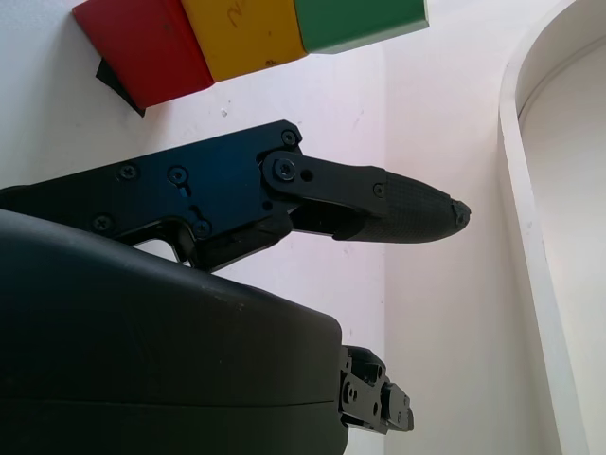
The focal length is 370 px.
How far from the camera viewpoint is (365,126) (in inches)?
23.26

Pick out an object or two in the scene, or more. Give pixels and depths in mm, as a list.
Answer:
- green block (355, 19): 142 mm
- yellow block (242, 28): 149 mm
- red block (142, 43): 160 mm

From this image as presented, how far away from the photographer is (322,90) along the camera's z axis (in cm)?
43.3

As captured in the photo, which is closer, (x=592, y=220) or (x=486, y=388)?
(x=486, y=388)

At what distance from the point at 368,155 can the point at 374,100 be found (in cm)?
13.4

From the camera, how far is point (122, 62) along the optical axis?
0.17 metres

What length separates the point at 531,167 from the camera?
0.82 meters

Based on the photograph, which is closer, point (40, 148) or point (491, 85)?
point (40, 148)

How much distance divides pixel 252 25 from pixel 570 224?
0.78 meters

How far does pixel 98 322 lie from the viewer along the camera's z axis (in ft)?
0.18

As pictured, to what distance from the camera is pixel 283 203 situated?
9.3 centimetres

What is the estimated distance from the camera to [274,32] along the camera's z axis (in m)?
0.15

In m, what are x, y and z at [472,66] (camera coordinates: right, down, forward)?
(0.402, -0.403, 0.921)

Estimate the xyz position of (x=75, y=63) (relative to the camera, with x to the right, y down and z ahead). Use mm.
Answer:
(-102, -71, 159)

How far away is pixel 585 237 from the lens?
0.69 meters

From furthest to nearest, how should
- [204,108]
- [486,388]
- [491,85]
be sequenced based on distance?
[491,85] > [486,388] > [204,108]

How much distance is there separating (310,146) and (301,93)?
5.3cm

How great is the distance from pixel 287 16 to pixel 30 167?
0.372ft
